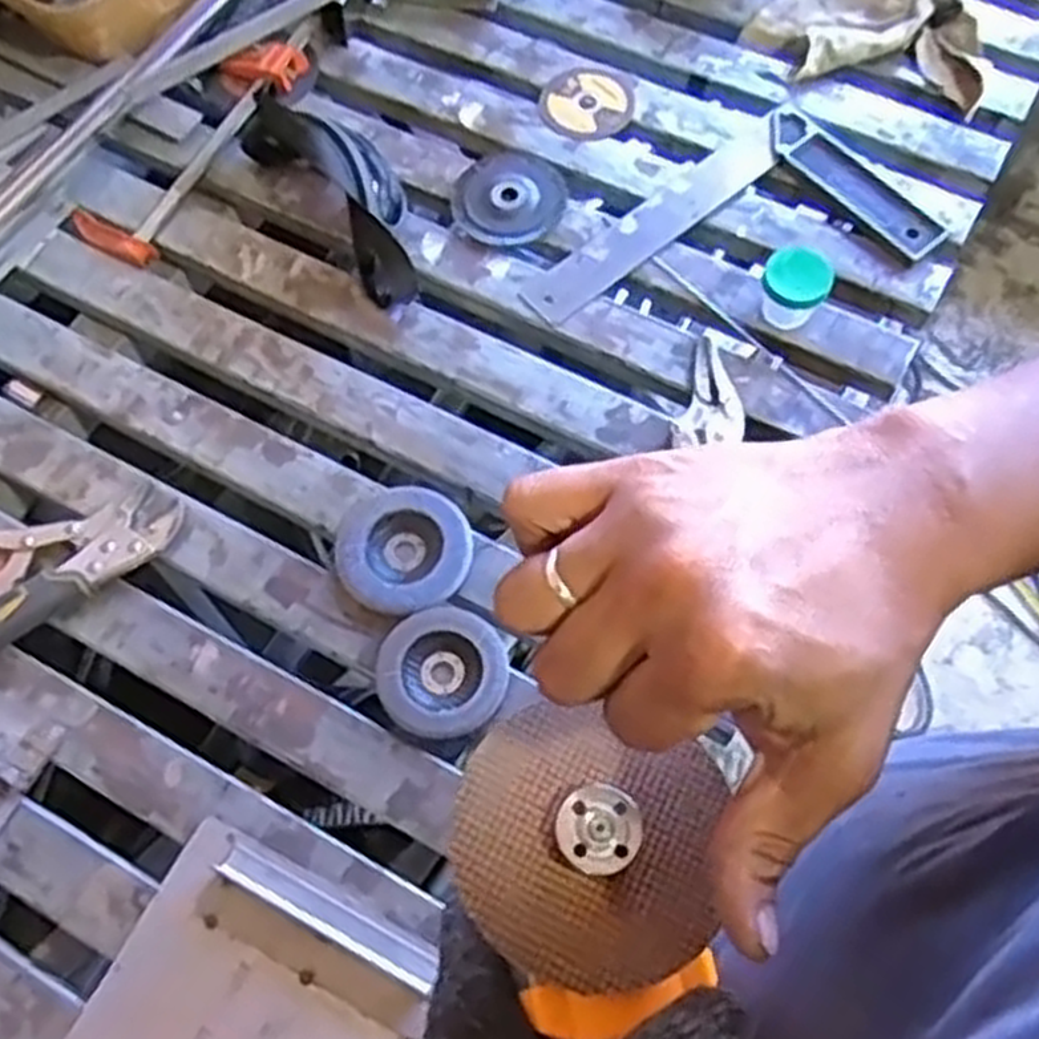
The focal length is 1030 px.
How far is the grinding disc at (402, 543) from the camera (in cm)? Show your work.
Edges: (331, 551), (473, 551)
True size: about 10.1 cm
Size in the image = 473 - 331 = 142 px
Depth = focal length * true size / size in the image = 1030 * 10.1 / 142 = 73.3 cm
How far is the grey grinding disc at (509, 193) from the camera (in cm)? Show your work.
Edges: (450, 199), (567, 199)
True size: about 9.8 cm
Size in the image = 567 - 450 = 117 px
Depth = focal length * true size / size in the image = 1030 * 9.8 / 117 = 86.3 cm
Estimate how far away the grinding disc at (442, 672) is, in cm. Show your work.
Edges: (443, 604), (443, 741)
True size: about 9.2 cm
Size in the image = 741 - 604 = 137 px
Depth = focal length * true size / size in the image = 1030 * 9.2 / 137 = 69.2 cm
